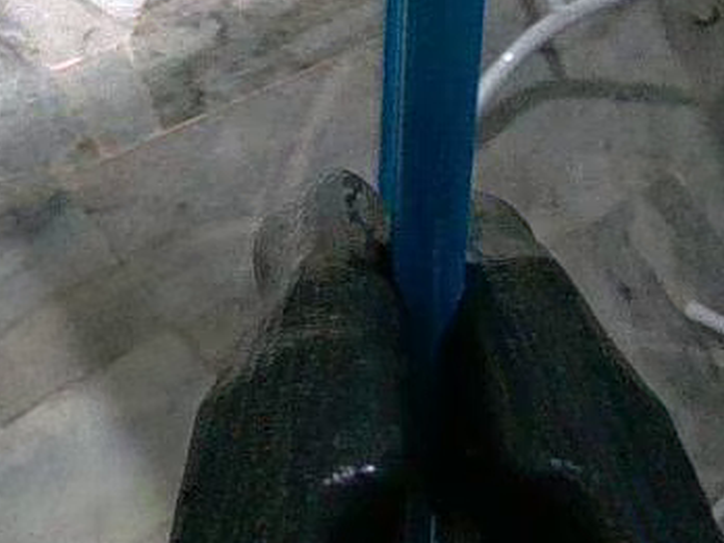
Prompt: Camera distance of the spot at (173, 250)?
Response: roughly 750 millimetres

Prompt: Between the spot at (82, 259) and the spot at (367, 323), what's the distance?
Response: roughly 690 millimetres

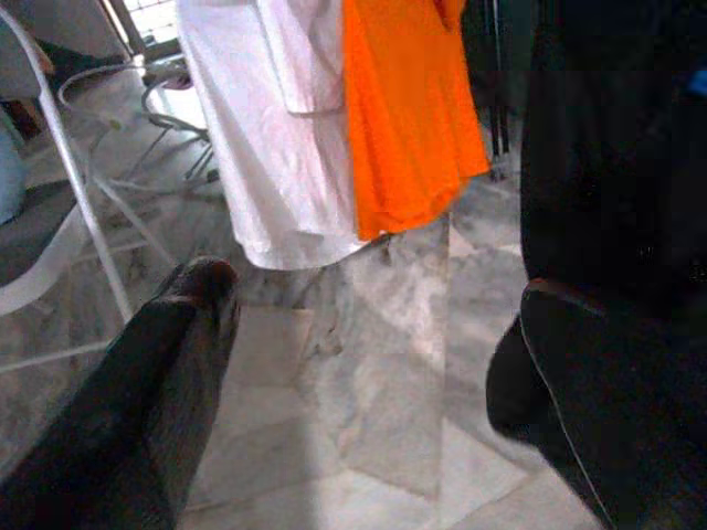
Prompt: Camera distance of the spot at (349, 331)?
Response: roughly 986 millimetres

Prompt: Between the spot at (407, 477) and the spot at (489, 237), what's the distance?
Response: roughly 615 millimetres

